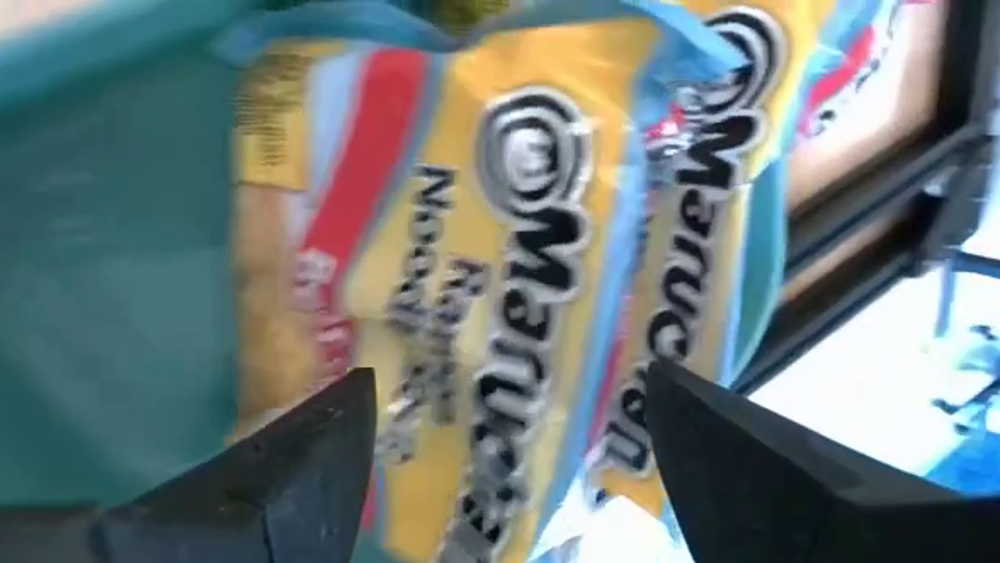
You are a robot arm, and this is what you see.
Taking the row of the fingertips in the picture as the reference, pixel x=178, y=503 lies below it.
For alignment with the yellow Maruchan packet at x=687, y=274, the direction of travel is right.
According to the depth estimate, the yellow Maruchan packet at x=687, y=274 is 4.7 inches from the camera.
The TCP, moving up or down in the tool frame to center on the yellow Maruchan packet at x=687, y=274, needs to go 0.8 inches up.
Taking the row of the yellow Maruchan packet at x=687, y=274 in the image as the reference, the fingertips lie below it.
